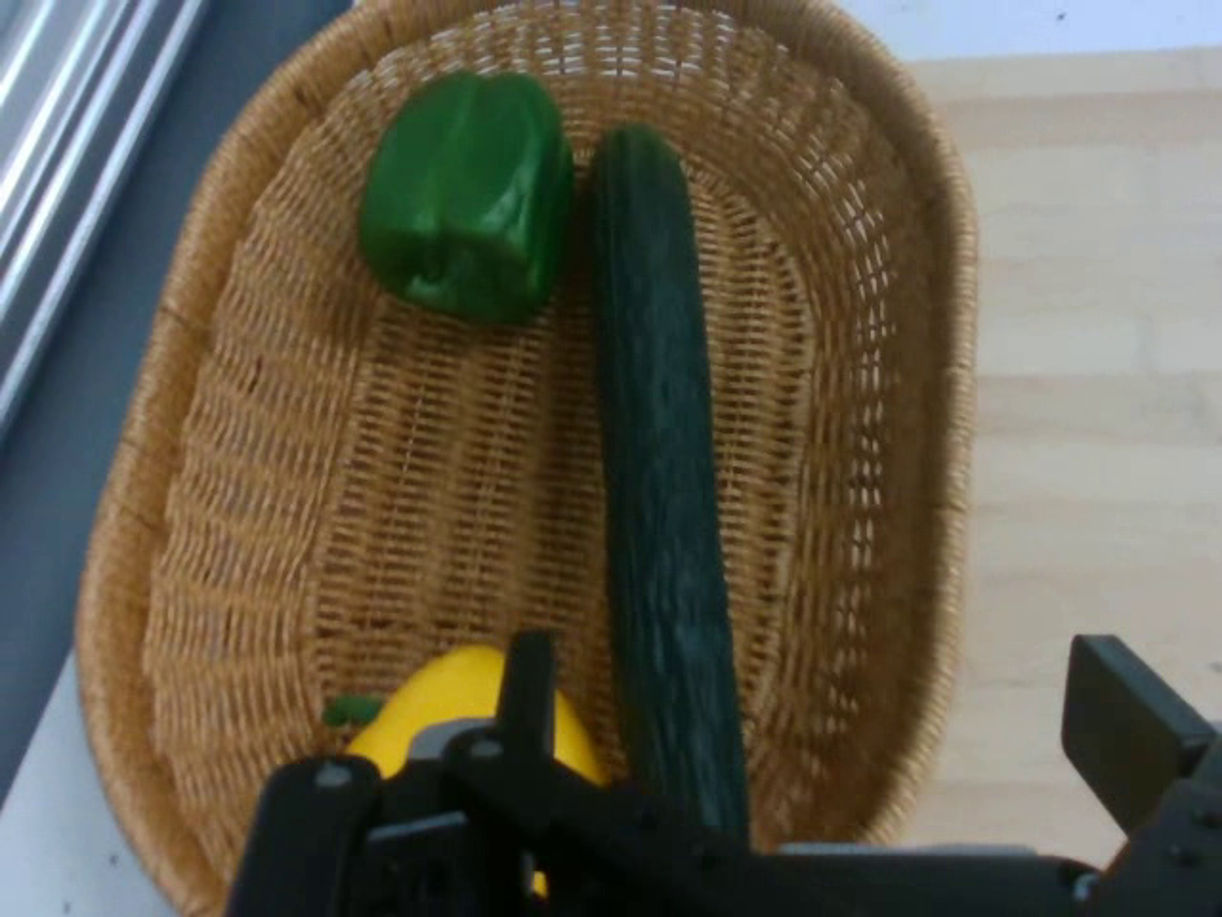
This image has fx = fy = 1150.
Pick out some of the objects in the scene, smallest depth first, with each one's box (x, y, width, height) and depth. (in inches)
dark green cucumber: [592, 126, 156, 713], 13.0 in
yellow bell pepper: [348, 646, 257, 139], 13.3 in
green bell pepper: [359, 71, 214, 252], 15.4 in
brown wicker basket: [78, 0, 898, 915], 16.9 in
light wooden board: [905, 50, 317, 812], 17.6 in

